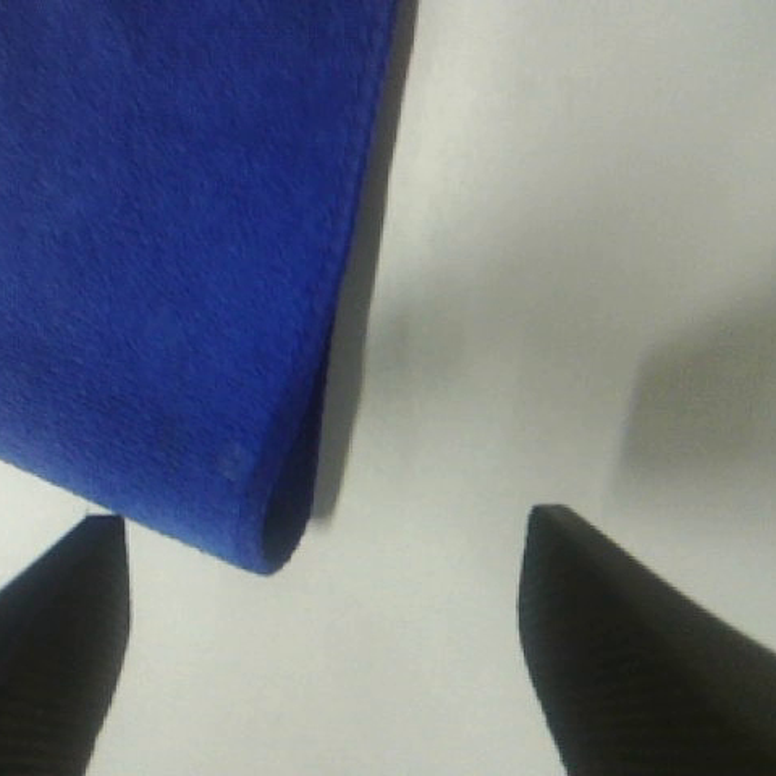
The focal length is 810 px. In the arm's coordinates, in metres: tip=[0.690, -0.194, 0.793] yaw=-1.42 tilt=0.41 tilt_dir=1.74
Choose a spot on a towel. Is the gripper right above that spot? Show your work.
Towel: pixel (94, 243)
Where the gripper would land: (411, 435)
Gap right in the picture ≈ -0.073 m
Gap up in the picture ≈ 0.032 m
Picture right, in the arm's axes = (cos(yaw), sin(yaw)) = (cos(-1.42), sin(-1.42)) = (0.150, -0.989)
Picture up, in the arm's axes = (-sin(yaw), cos(yaw)) = (0.989, 0.150)
Move = gap right × picture right + gap up × picture up = -0.073 × (0.150, -0.989) + 0.032 × (0.989, 0.150) = (0.021, 0.077) m
New position = tip + move = (0.690, -0.194) + (0.021, 0.077) = (0.711, -0.117) m
Distance to move = √(0.021² + 0.077²) = 0.080 m
Lined up (within 0.02 m)? 0.080 ≥ 0.02, so no
